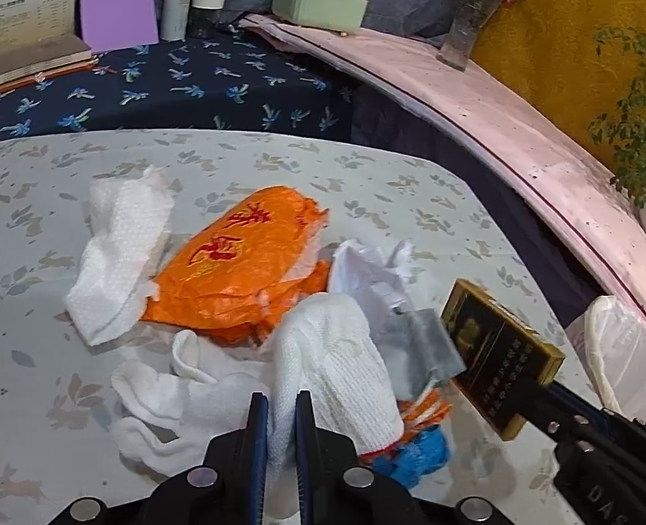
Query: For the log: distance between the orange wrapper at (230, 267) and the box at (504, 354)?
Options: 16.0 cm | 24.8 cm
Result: 16.0 cm
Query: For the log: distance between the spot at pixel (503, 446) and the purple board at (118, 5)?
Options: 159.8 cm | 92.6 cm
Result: 92.6 cm
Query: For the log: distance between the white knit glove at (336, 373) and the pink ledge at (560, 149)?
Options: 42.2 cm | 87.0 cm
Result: 87.0 cm
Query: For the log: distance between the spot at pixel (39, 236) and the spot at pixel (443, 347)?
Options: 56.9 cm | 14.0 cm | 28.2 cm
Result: 28.2 cm
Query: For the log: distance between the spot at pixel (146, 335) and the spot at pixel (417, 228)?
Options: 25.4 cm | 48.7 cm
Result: 25.4 cm
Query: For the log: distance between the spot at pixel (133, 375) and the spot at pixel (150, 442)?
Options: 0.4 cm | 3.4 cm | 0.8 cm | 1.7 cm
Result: 3.4 cm
